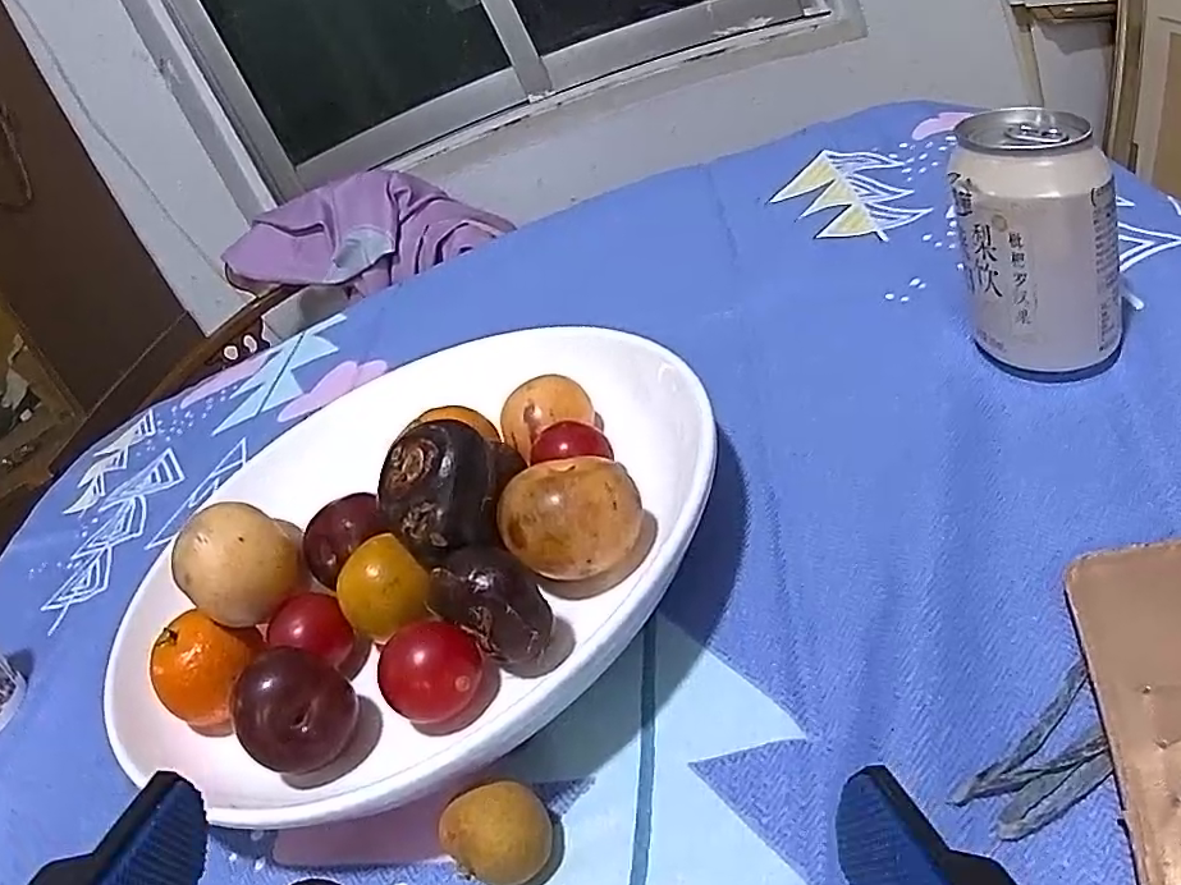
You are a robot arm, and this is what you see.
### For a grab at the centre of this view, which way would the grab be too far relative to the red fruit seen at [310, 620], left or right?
Right.

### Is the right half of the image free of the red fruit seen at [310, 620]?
Yes.

